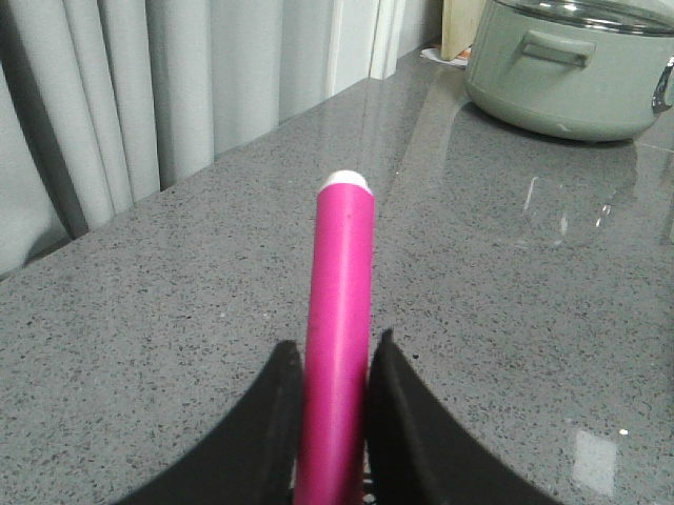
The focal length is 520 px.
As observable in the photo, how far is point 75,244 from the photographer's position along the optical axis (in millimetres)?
370

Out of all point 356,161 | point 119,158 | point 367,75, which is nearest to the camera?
point 119,158

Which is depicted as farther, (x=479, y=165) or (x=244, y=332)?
(x=479, y=165)

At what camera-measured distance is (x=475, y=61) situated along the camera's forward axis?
666mm

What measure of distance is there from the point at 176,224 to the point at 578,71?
1.477 ft

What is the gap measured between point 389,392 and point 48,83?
34.0 centimetres

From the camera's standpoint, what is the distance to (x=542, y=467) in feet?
0.849

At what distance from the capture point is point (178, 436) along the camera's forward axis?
0.253 metres

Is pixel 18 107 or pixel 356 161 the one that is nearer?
pixel 18 107

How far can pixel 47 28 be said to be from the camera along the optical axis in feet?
1.033

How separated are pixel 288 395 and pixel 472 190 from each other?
1.448 ft

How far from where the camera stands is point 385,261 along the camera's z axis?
390 mm

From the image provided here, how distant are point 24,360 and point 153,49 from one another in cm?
25.5

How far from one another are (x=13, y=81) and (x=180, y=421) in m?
0.248

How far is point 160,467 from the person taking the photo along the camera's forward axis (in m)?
0.239

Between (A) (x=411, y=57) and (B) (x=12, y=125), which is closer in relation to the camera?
(B) (x=12, y=125)

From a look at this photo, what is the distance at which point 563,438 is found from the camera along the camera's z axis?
275 millimetres

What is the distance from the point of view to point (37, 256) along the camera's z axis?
15.65 inches

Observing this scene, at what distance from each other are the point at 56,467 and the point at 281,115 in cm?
46.4

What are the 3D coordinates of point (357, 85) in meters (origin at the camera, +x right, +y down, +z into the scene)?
(0.028, -0.208, 0.741)

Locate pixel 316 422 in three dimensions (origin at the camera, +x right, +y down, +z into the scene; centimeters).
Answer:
(-0.4, 3.6, 9.9)

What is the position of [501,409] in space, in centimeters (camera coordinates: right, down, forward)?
(9.0, 9.8, 28.6)

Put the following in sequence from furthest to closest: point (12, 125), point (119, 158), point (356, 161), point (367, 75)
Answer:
point (367, 75) > point (356, 161) > point (119, 158) > point (12, 125)
